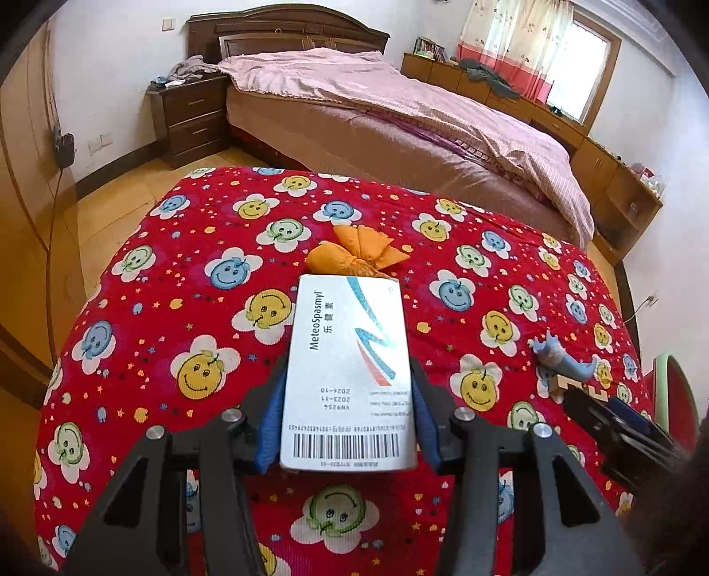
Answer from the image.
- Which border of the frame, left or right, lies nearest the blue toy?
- Right
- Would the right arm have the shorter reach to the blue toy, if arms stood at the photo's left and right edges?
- Yes
